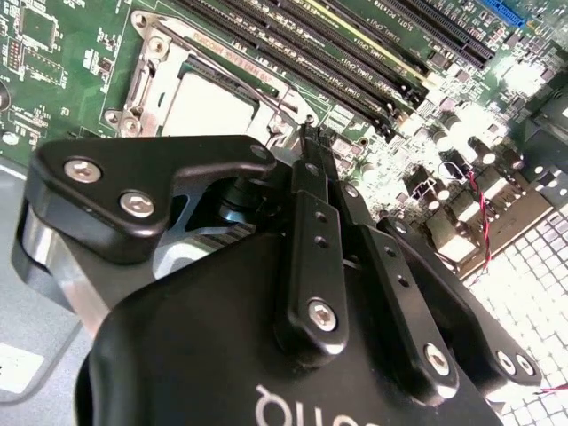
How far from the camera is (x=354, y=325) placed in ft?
0.265

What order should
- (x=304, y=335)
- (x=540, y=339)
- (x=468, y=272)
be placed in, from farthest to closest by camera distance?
(x=468, y=272)
(x=540, y=339)
(x=304, y=335)

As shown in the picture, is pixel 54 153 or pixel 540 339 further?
pixel 540 339

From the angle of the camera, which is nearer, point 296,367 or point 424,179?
point 296,367

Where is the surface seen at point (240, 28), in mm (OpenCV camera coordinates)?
(-20, -86, 164)

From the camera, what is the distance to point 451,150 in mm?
194

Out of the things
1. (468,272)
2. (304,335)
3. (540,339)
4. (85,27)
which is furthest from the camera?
(468,272)

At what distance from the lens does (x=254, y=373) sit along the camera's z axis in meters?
0.060

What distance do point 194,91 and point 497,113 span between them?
0.156 metres

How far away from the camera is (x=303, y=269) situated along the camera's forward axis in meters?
0.077

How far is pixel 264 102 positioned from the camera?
18.1cm

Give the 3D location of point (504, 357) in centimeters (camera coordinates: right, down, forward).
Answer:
(5.7, 3.8, 9.0)

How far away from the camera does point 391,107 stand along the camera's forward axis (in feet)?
0.573

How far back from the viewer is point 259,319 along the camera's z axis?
0.070 metres

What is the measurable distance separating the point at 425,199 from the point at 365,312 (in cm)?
13.8

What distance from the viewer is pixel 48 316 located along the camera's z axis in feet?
0.561

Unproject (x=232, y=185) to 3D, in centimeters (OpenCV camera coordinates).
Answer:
(-1.6, -0.9, 11.4)

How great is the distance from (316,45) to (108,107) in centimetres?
11.9

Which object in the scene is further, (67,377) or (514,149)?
(514,149)

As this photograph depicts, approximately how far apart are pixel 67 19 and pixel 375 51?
0.152 m

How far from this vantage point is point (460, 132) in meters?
0.180

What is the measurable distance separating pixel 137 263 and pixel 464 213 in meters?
0.183

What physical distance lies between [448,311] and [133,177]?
9.5cm
